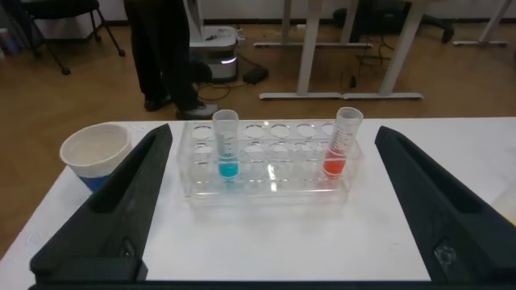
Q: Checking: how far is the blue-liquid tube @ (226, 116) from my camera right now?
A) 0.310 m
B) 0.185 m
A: A) 0.310 m
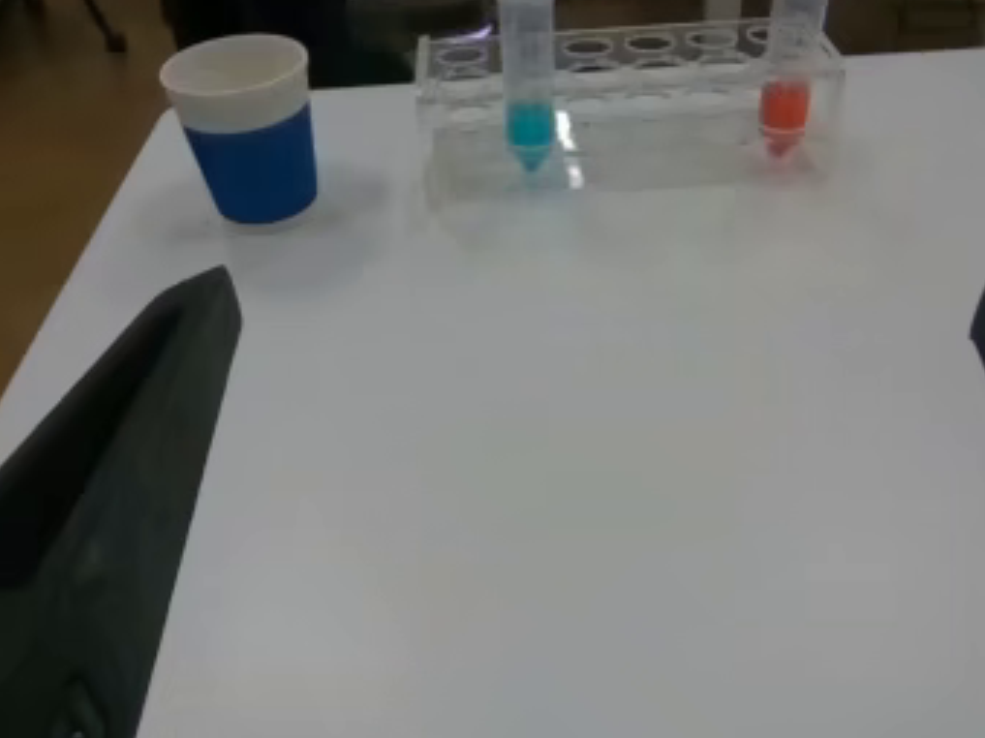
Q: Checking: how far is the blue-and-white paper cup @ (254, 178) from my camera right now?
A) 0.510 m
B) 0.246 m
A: A) 0.510 m
